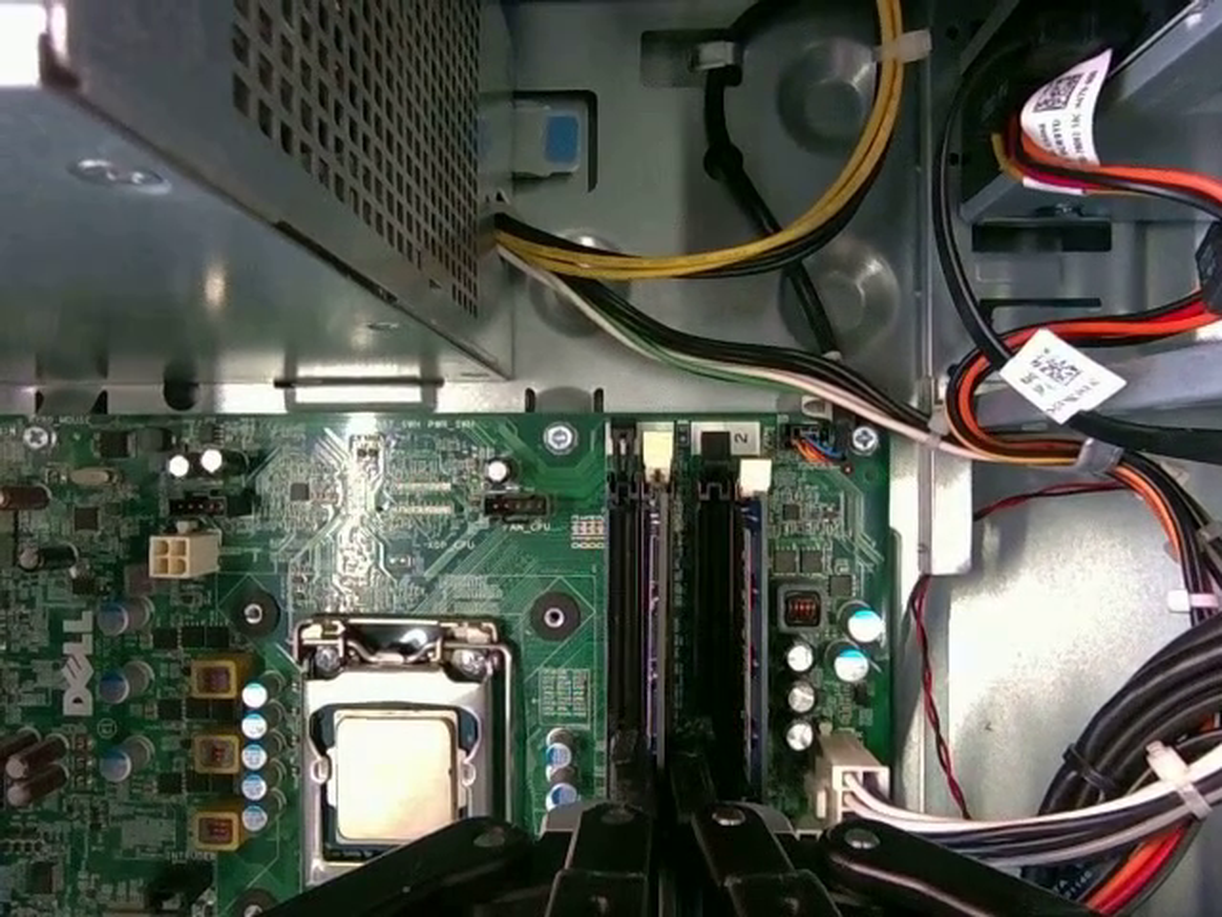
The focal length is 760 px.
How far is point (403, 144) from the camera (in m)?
0.108
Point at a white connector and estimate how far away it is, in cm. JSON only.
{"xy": [852, 772], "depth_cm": 15.7}
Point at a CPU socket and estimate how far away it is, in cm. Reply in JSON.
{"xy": [396, 765], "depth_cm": 17.9}
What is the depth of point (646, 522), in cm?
16.6
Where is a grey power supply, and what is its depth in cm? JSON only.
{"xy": [268, 172], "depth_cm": 6.9}
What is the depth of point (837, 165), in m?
0.192
